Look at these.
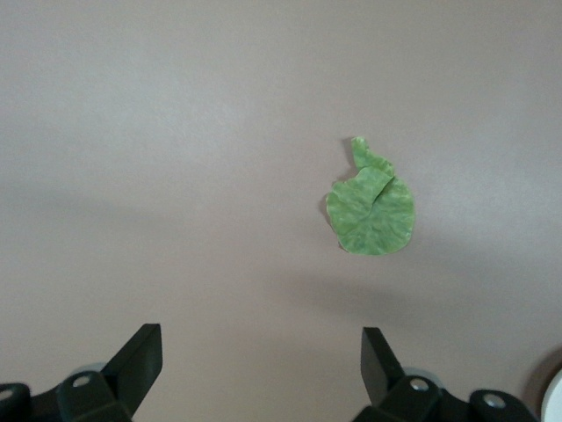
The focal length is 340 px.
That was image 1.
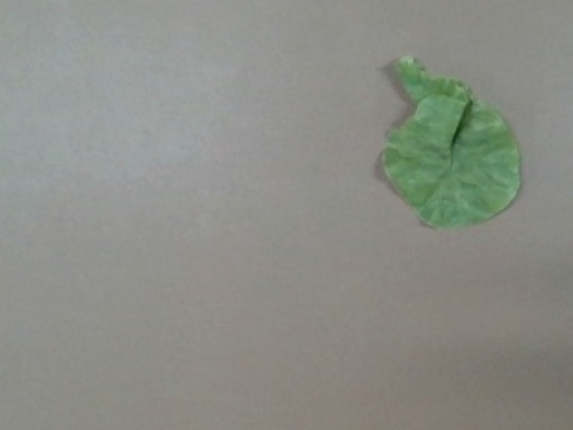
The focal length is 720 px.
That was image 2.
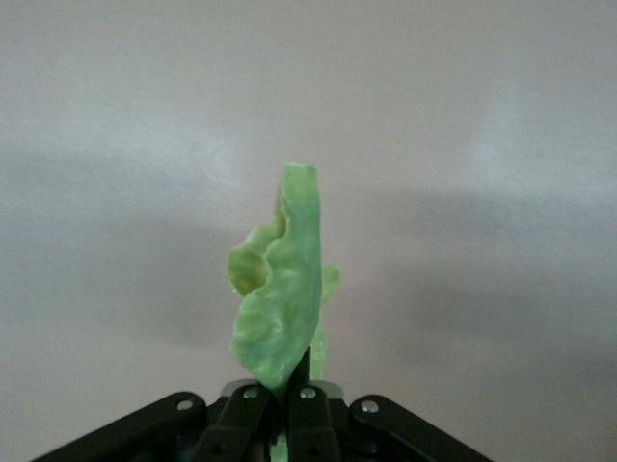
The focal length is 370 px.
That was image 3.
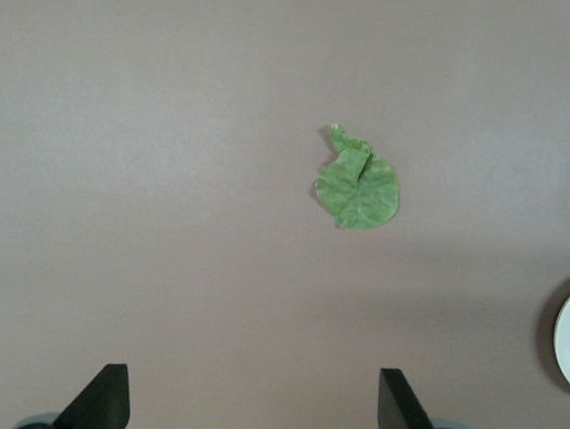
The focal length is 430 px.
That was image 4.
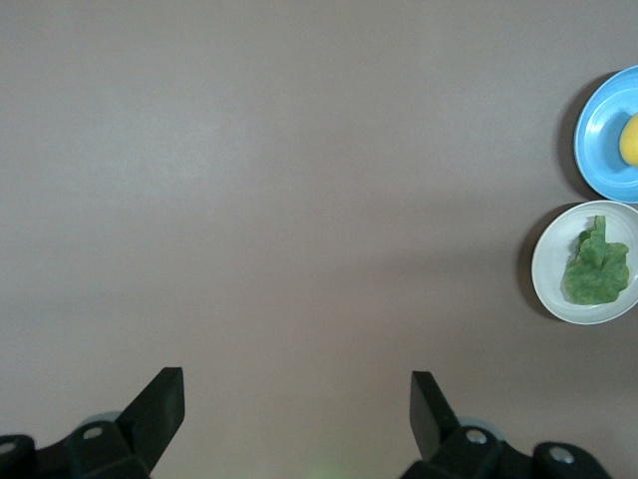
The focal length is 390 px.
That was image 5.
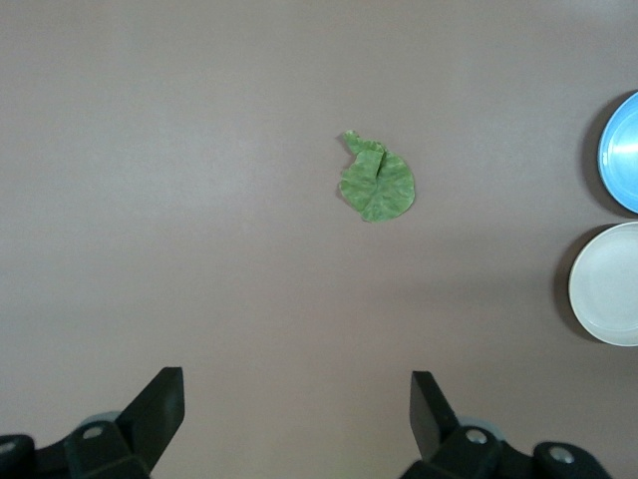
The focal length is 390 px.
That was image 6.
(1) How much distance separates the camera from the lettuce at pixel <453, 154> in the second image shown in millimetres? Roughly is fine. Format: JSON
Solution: {"answer_mm": 602}
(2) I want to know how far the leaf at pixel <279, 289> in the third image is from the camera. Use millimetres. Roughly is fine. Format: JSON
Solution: {"answer_mm": 131}
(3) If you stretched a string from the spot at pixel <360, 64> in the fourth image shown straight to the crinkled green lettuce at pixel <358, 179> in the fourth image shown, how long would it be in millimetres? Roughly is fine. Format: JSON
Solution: {"answer_mm": 158}
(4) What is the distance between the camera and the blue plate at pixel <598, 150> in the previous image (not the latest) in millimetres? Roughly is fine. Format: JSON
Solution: {"answer_mm": 582}
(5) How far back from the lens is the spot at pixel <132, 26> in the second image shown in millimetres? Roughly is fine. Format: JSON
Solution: {"answer_mm": 630}
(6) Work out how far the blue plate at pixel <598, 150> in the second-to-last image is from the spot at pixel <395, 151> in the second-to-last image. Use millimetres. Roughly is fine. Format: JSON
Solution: {"answer_mm": 309}
